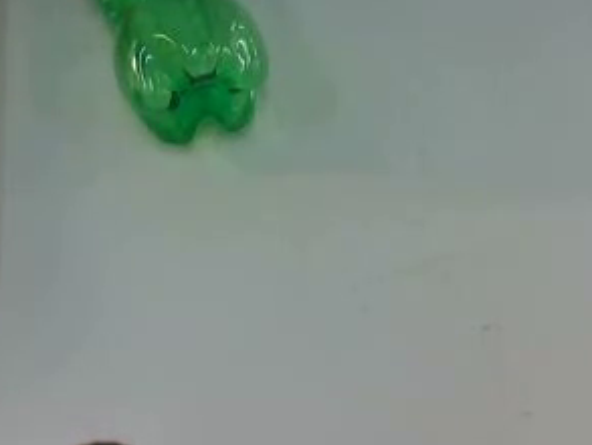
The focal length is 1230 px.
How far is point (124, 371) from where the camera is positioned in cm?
44.5

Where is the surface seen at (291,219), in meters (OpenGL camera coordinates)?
(-0.002, 0.001, -0.491)

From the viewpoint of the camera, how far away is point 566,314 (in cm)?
46.7

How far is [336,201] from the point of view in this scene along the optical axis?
0.497m

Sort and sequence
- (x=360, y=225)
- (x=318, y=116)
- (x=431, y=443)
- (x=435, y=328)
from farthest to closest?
(x=318, y=116), (x=360, y=225), (x=435, y=328), (x=431, y=443)

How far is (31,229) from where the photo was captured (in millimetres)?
484

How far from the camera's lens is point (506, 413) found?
440 millimetres

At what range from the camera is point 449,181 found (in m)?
0.506

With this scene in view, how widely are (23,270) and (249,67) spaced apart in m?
0.121

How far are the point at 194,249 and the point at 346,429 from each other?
96 mm

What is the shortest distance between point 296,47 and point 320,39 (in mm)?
12

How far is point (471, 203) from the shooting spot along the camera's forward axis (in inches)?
19.63

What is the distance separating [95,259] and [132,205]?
3.0cm

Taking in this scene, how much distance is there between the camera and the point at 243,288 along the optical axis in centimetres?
46.9

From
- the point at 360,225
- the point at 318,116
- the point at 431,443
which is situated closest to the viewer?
the point at 431,443

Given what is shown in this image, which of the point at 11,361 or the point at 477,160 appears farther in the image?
the point at 477,160

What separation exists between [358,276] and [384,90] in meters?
0.102

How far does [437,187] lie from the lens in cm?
50.3

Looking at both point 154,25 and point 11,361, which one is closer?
point 11,361

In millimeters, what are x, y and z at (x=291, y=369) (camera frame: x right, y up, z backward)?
(-2, -53, -448)

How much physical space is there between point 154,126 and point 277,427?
14.0cm

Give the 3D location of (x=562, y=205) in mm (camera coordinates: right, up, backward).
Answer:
(105, 7, -499)

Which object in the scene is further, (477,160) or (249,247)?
(477,160)
